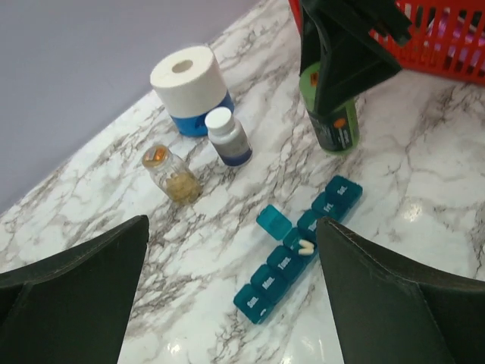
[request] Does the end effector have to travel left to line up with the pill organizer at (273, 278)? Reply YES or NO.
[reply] NO
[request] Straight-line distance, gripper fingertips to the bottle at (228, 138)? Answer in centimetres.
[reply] 27.3 cm
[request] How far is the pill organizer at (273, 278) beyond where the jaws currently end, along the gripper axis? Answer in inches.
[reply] 2.0 in
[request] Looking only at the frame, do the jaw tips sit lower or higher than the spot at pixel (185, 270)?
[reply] higher
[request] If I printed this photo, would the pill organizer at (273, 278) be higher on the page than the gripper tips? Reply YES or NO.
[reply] NO
